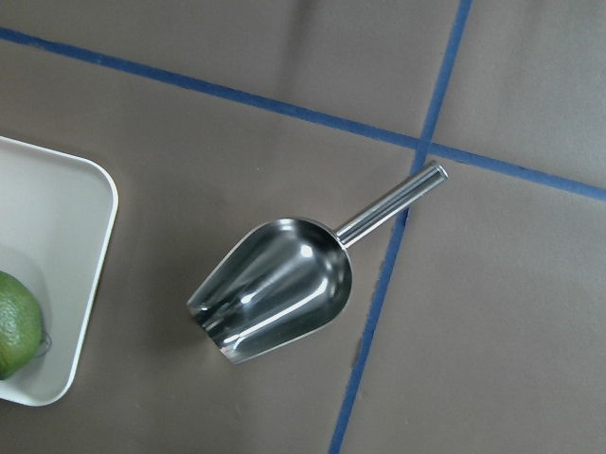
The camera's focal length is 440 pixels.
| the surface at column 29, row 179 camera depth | 0.378m |
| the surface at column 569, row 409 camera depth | 0.400m |
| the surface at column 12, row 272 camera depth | 0.384m |
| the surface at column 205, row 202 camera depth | 0.384m |
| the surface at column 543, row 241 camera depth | 0.388m |
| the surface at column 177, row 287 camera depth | 0.390m |
